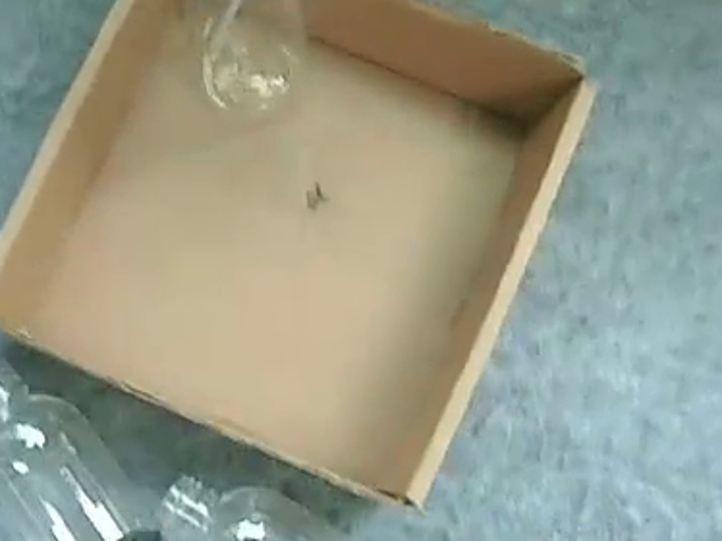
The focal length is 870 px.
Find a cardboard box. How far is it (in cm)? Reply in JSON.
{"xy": [296, 281], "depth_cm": 30.9}
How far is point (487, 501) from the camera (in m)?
0.299
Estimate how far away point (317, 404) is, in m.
0.303
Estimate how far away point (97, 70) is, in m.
0.278
